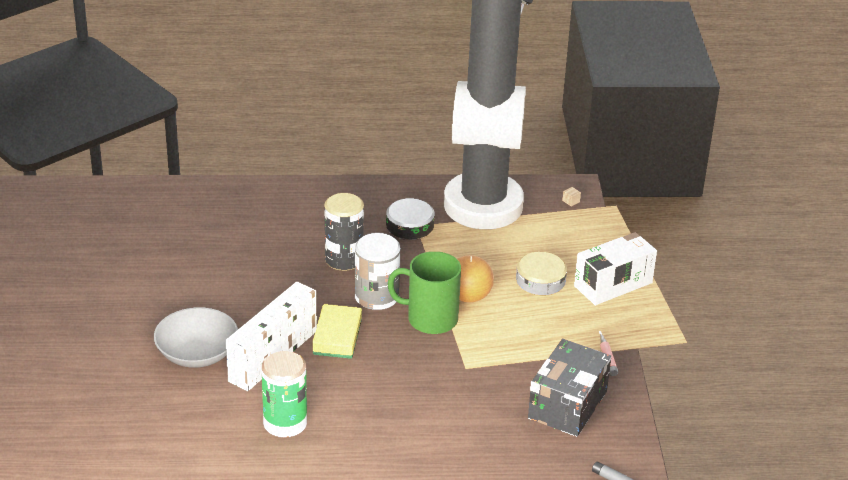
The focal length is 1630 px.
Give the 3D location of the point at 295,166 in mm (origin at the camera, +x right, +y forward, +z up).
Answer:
(-353, 4475, 202)

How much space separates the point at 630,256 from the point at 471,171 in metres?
0.330

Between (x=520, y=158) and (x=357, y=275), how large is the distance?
6.282ft

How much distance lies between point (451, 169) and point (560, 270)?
1760 millimetres

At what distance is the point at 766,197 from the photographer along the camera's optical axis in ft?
14.512

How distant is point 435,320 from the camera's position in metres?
2.645

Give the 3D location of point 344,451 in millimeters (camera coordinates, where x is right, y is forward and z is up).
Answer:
(-119, 2440, -317)

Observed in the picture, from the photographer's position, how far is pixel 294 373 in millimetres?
2394

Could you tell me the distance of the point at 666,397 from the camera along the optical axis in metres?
3.768

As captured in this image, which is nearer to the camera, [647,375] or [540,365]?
[540,365]

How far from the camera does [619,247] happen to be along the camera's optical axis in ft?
9.007

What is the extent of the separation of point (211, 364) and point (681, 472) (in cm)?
139.0

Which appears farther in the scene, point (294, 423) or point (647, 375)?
point (647, 375)

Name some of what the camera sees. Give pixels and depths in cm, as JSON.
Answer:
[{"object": "can", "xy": [410, 219], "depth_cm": 285.3}]

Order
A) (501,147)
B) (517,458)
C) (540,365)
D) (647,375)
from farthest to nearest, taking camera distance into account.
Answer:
1. (647,375)
2. (501,147)
3. (540,365)
4. (517,458)

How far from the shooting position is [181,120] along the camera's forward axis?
182.77 inches

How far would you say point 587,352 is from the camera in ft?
8.269

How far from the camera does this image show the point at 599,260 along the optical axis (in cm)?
271.5
